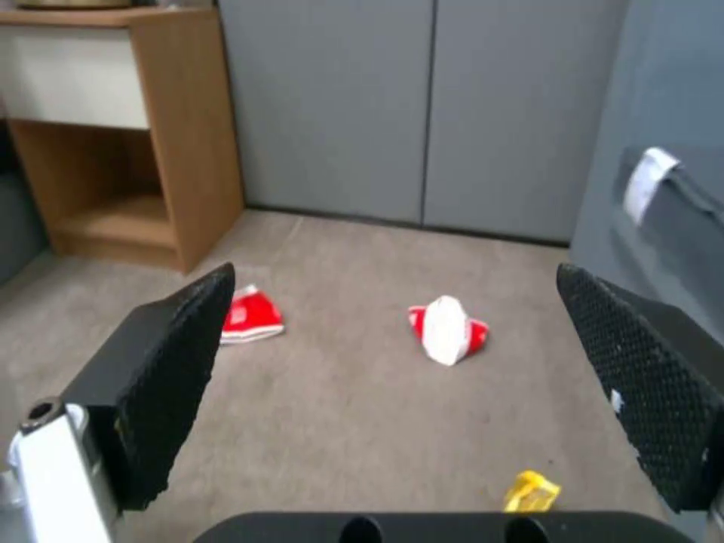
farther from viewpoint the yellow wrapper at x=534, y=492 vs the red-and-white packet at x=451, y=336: red-and-white packet
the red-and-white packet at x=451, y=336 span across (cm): 9.3
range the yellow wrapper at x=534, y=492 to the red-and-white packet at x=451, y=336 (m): 0.241
